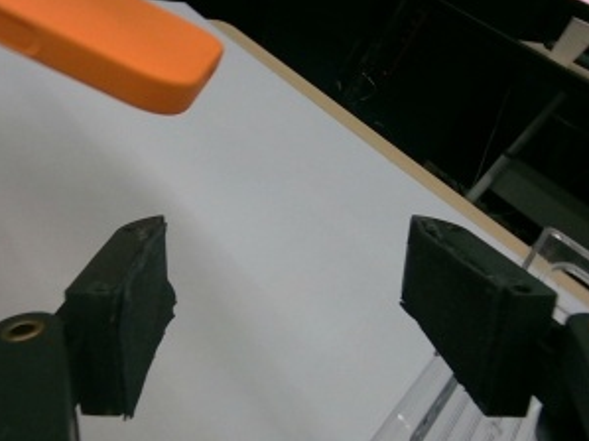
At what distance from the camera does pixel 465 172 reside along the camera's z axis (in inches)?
77.02

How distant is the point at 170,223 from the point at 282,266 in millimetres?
80

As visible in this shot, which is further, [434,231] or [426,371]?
[426,371]

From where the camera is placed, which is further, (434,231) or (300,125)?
(300,125)

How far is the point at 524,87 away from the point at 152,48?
1.86 m

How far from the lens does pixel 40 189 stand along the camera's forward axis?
0.815ft

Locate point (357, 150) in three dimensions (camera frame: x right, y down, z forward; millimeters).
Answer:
(68, -77, 482)

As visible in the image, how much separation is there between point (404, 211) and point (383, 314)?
0.15 m

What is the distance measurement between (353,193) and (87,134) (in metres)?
0.23

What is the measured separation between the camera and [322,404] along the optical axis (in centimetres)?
22.5

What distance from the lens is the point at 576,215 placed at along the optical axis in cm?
154.5

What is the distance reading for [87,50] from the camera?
0.347 feet

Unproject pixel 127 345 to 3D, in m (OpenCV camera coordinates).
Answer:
(-0.027, 0.021, 0.067)

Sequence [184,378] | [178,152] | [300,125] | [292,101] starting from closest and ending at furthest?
[184,378] < [178,152] < [300,125] < [292,101]

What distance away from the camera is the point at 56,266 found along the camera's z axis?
0.21 metres

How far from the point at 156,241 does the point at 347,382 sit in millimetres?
188

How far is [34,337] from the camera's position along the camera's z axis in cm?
5.7

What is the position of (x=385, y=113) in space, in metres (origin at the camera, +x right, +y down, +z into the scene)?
(0.420, -0.506, 2.071)

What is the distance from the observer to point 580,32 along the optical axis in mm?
1165

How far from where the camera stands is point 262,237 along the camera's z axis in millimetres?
306

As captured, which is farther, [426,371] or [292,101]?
[292,101]

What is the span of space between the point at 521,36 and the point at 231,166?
5.400 ft

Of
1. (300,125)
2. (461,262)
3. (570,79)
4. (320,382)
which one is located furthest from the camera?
(570,79)
